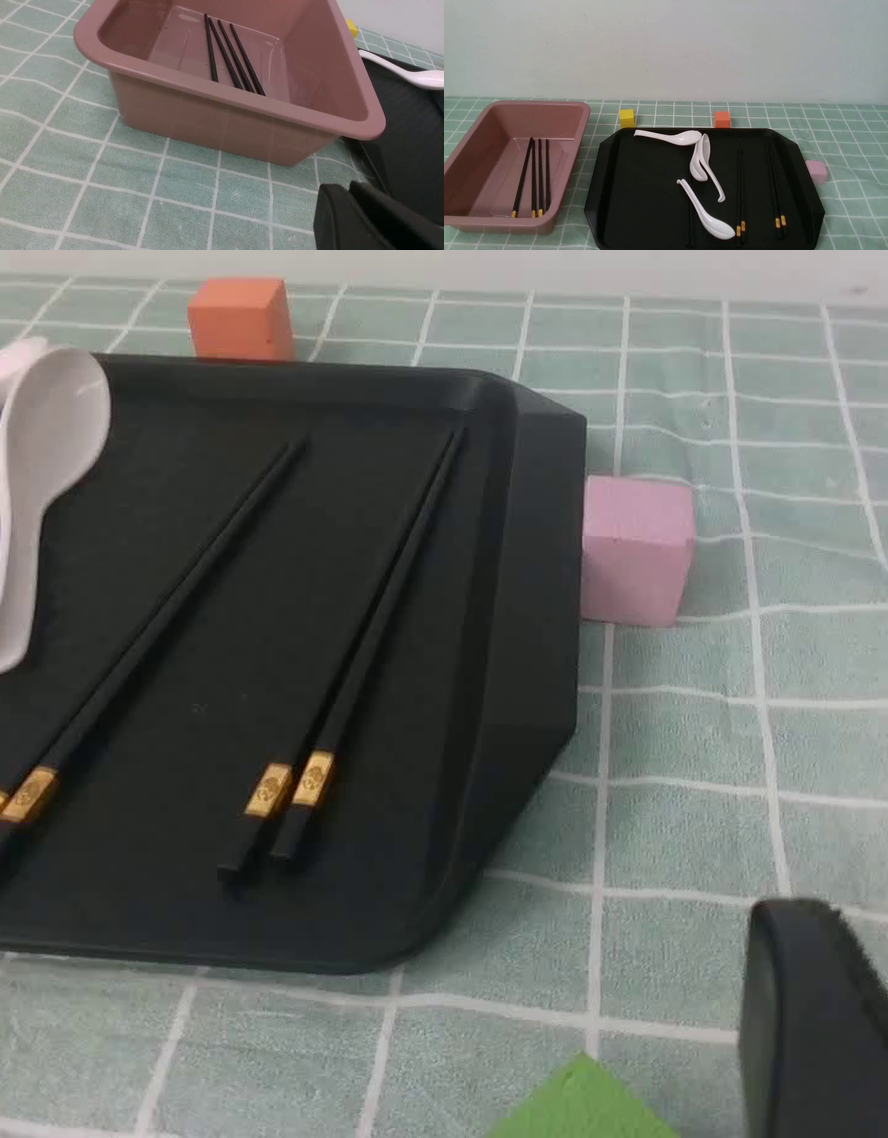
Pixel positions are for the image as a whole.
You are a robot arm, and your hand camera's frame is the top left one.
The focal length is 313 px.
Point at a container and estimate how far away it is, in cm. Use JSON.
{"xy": [225, 93], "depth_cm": 20.1}
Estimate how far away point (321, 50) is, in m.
0.345
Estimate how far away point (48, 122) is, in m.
0.253
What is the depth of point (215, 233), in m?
0.231
